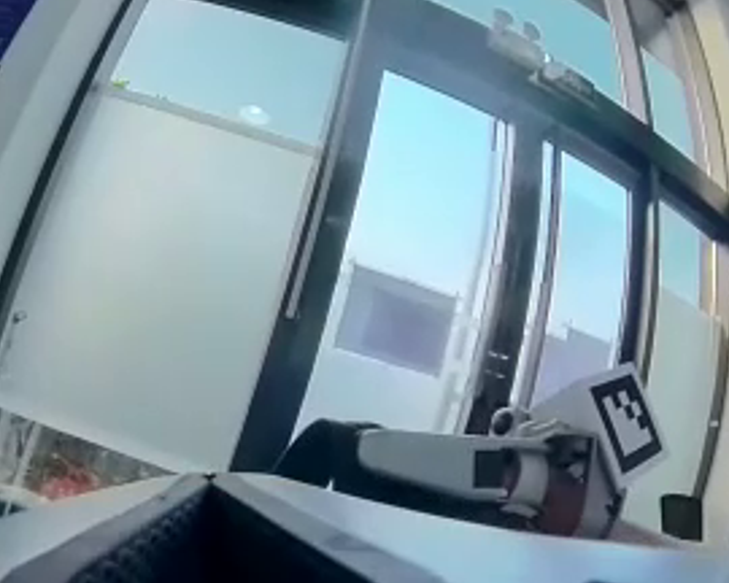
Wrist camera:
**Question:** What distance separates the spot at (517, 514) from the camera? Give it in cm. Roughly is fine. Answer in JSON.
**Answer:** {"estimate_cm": 22}

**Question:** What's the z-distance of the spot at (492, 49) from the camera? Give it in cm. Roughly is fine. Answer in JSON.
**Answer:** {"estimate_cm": 182}

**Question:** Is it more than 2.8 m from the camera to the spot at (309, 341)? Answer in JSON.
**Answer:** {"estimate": false}

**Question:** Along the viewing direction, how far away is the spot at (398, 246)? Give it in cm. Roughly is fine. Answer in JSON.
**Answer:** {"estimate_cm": 158}

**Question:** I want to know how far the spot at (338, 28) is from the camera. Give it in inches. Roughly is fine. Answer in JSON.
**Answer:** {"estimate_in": 65}

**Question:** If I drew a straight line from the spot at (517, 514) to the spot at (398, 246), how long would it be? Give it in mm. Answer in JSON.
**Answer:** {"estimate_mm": 1392}

